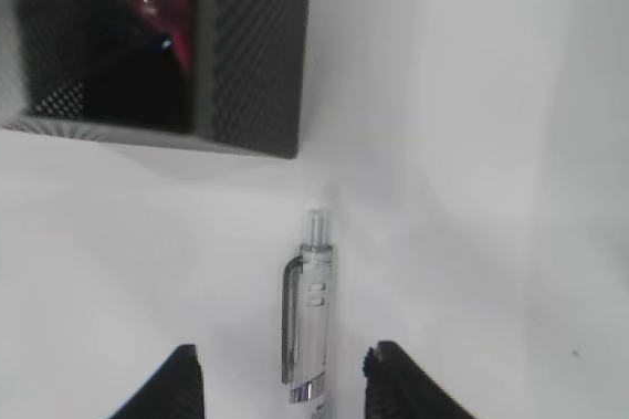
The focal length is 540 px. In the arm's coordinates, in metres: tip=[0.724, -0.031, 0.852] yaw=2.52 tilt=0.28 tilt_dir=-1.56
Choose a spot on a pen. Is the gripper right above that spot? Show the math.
Pen: pixel (308, 282)
Where the gripper would land: (307, 288)
Offset right in the picture ~ 0.000 m
Offset up in the picture ~ 0.001 m
Picture right, in the arm's axes = (cos(yaw), sin(yaw)) = (cos(2.52), sin(2.52)) = (-0.813, 0.582)
Picture up, in the arm's axes = (-sin(yaw), cos(yaw)) = (-0.582, -0.813)
Move = offset right * picture right + offset up * picture up = 0.000 * (-0.813, 0.582) + 0.001 * (-0.582, -0.813) = (-0.001, -0.001) m
Goal = tip + move = (0.724, -0.031) + (-0.001, -0.001) = (0.723, -0.032) m
Distance to move = sqrt((-0.001)**2 + (-0.001)**2) = 0.001 m
Lined up (within 0.02 m)? 0.001 < 0.02, so yes
